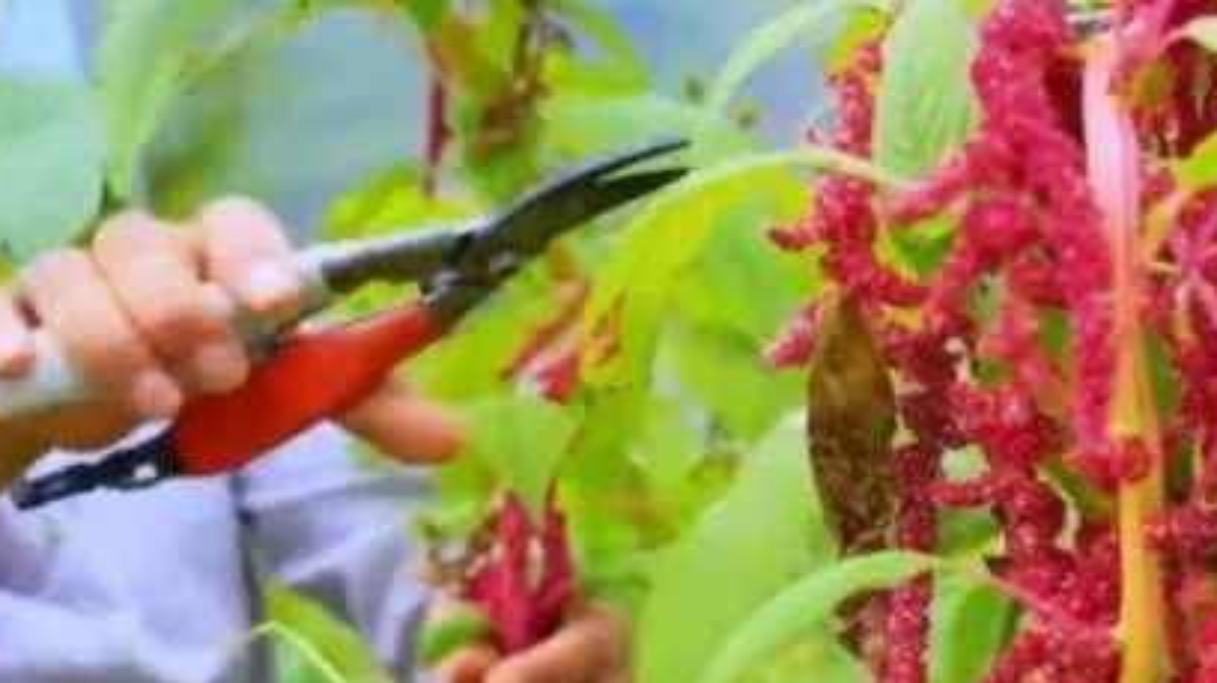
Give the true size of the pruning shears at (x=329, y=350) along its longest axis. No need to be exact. 22 centimetres
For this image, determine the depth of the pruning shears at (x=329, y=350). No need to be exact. 139 centimetres
